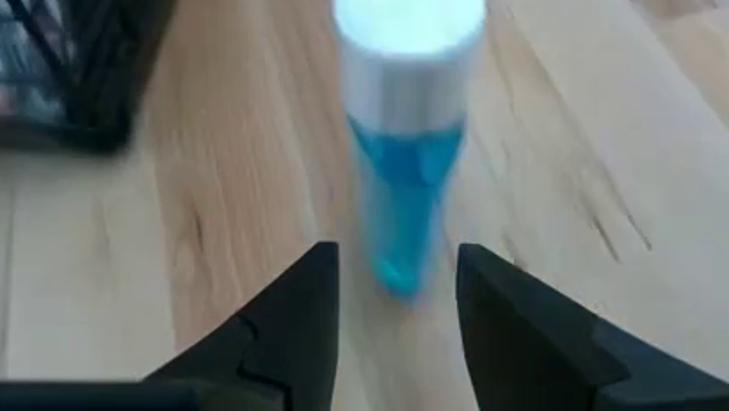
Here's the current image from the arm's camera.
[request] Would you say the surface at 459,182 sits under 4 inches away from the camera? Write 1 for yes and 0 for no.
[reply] 0
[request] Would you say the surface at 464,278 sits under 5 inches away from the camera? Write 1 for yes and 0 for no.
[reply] 1
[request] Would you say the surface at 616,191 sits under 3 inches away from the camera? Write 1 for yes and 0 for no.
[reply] 0
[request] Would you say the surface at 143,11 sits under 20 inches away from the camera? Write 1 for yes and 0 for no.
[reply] 1
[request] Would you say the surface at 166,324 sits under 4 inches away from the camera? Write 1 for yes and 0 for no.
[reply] 0
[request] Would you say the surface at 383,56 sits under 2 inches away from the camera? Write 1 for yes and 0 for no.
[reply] 0
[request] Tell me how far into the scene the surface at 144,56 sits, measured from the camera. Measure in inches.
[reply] 7.4 inches
